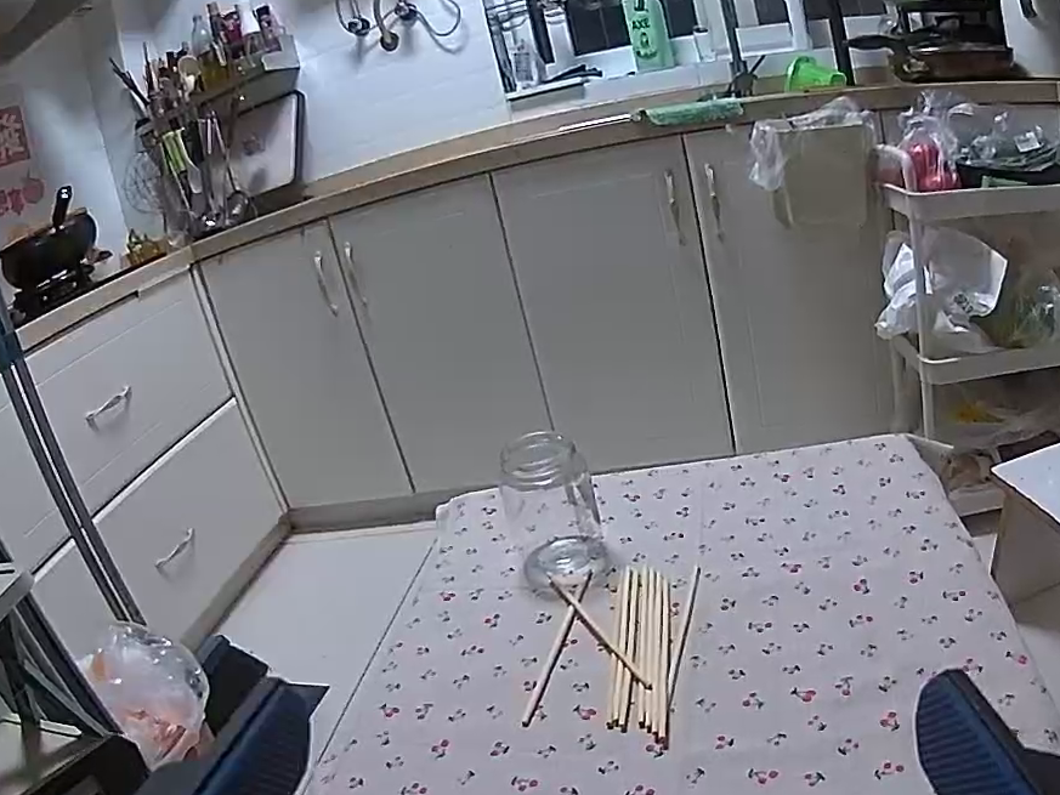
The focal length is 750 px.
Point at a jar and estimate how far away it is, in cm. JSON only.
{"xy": [550, 510], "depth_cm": 68.6}
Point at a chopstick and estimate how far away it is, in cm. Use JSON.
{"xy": [563, 630], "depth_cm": 62.4}
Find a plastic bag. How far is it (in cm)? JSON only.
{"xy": [146, 680], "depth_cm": 75.2}
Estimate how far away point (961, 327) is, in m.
1.119
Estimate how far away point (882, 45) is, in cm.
122.6
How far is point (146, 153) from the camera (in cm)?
182.0
